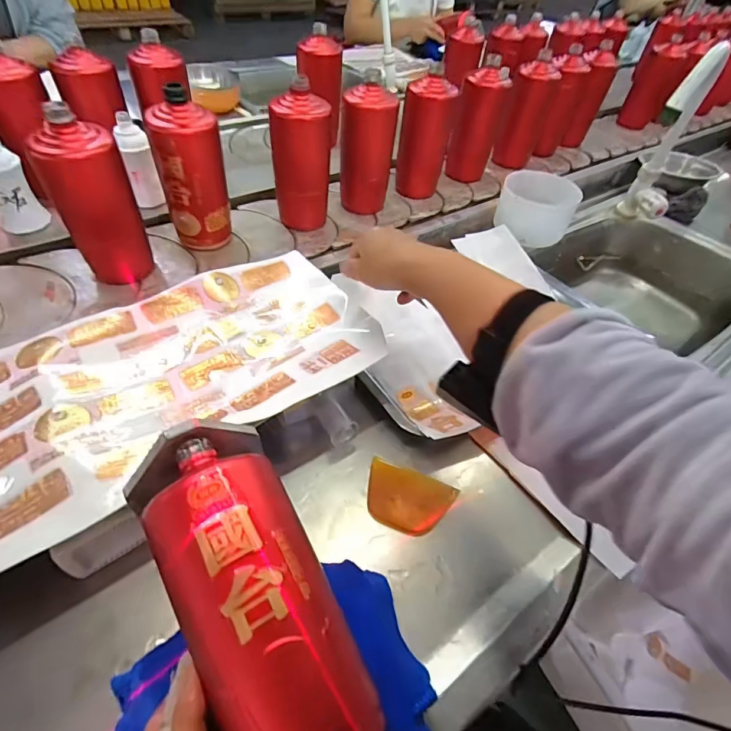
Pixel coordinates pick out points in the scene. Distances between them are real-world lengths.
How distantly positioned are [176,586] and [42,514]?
0.155 m

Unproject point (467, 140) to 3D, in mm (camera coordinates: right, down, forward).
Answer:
(194, -427, 797)

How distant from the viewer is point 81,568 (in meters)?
0.327

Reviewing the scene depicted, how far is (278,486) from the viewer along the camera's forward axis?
0.281 metres

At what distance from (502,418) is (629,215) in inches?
31.38

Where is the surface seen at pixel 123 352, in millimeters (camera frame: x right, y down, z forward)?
(-246, -13, 425)

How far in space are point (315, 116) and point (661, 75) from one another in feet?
3.305

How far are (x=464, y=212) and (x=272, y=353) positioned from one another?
48.0 cm

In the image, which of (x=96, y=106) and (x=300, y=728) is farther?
(x=96, y=106)

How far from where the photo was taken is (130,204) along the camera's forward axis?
512 millimetres

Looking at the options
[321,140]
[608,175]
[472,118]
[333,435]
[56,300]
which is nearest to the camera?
[333,435]

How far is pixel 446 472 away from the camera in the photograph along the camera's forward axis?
1.385 feet

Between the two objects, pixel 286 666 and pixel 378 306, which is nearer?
pixel 286 666

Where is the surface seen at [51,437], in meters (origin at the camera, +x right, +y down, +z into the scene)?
(-0.261, 0.060, 0.349)

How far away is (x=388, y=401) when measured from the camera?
0.456 m

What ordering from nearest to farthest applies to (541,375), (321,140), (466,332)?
(541,375) < (466,332) < (321,140)

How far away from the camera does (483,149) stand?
0.815 m

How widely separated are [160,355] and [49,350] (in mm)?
103

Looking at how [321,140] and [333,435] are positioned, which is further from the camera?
[321,140]

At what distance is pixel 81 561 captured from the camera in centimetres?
32.4

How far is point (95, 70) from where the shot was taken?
1.954ft

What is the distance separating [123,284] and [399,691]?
53.8 cm

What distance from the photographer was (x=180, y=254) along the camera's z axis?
0.598m
